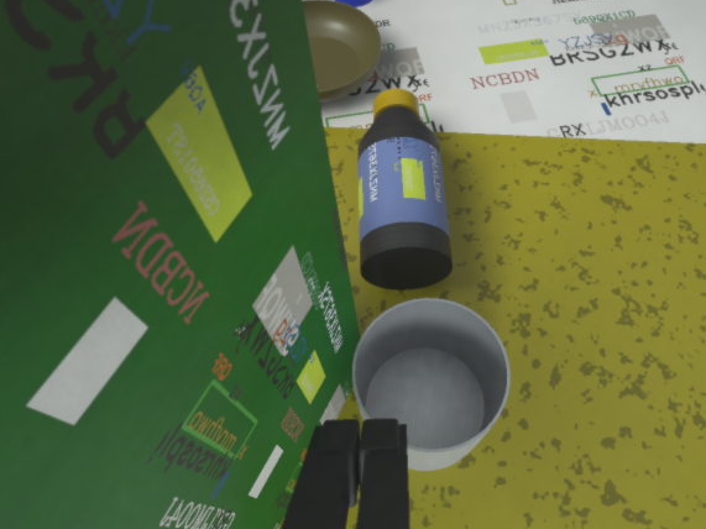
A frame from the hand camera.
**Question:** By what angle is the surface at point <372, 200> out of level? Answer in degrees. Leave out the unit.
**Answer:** 43

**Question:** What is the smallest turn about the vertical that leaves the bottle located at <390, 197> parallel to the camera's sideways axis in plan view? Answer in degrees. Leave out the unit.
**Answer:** 89

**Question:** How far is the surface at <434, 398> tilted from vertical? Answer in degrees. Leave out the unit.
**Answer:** 90

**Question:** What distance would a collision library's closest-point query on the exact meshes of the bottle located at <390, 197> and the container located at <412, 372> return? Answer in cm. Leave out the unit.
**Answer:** 3.5

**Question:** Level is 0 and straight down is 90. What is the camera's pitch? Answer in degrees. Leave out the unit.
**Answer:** 61

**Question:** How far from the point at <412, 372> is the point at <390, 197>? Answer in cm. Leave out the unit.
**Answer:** 9.4

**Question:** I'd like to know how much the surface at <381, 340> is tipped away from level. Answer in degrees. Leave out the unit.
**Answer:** 89

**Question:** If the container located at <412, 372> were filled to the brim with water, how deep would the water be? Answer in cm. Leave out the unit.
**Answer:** 5.9

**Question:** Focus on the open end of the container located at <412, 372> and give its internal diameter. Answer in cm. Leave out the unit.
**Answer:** 6.4

